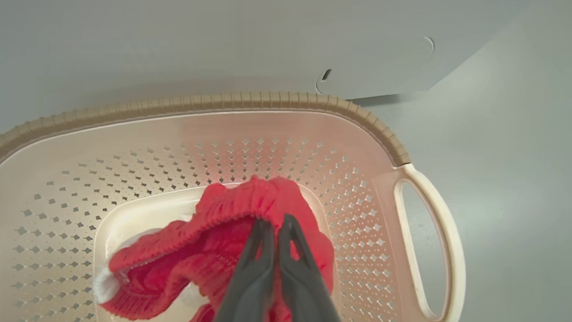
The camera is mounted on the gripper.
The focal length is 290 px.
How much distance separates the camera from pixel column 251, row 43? About 7.7 in.
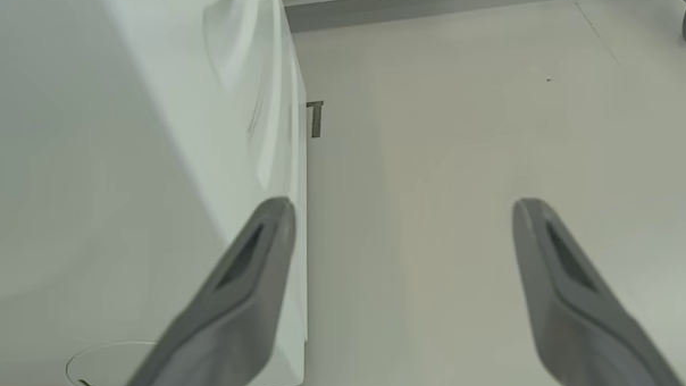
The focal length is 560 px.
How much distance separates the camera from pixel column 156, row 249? About 12.5 in.
